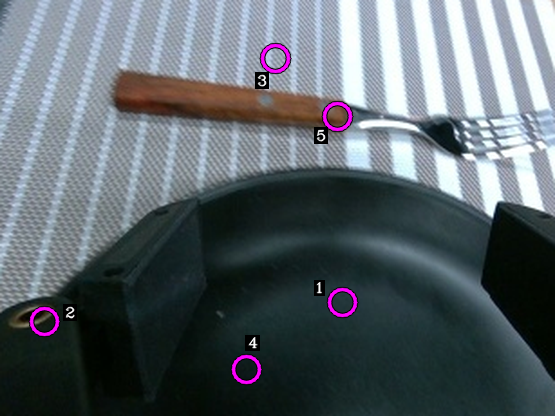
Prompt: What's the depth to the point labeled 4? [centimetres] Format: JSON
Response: {"answer_cm": 13.1}

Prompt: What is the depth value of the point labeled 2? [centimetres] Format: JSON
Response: {"answer_cm": 6.4}

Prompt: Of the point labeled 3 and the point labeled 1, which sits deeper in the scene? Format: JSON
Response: {"answer": "point labeled 3"}

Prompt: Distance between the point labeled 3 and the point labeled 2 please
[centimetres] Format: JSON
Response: {"answer_cm": 16.2}

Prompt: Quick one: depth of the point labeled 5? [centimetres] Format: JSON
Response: {"answer_cm": 17.5}

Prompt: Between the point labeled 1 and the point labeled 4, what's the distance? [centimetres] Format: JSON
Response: {"answer_cm": 4.1}

